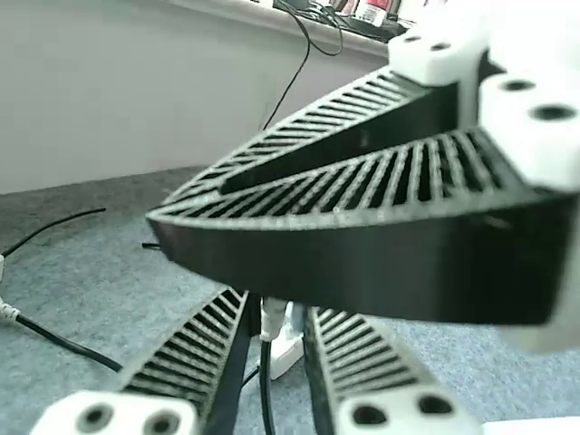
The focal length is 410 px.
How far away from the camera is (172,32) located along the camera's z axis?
20.22 inches

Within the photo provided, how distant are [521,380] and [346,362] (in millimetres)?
412

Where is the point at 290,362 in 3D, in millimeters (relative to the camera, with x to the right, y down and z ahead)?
(0, 120, 341)

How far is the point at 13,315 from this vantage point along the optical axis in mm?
318

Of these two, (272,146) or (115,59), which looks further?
(115,59)

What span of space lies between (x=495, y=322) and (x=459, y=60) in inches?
2.42

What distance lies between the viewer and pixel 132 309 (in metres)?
0.374

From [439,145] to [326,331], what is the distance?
1.93 inches

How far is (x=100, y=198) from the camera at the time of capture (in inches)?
21.32

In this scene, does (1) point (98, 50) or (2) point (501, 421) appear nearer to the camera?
(2) point (501, 421)

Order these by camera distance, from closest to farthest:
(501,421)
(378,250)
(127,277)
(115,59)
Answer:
(378,250) < (501,421) < (127,277) < (115,59)

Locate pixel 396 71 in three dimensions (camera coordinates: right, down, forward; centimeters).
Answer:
(2.9, -4.0, 11.1)

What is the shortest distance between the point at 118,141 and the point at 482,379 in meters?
0.505

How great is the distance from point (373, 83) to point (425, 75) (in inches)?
0.64

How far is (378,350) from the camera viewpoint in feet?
0.292

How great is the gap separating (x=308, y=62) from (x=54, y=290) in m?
0.562

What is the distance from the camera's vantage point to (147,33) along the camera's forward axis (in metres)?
0.490

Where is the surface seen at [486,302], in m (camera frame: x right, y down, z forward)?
(0.030, 0.013, 0.064)

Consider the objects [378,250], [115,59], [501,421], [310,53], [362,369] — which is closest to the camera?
[378,250]

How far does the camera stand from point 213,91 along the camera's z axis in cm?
61.5

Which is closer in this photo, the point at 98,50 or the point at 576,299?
the point at 576,299

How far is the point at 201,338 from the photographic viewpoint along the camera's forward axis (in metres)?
0.095

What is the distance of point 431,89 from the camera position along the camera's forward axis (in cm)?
9.7
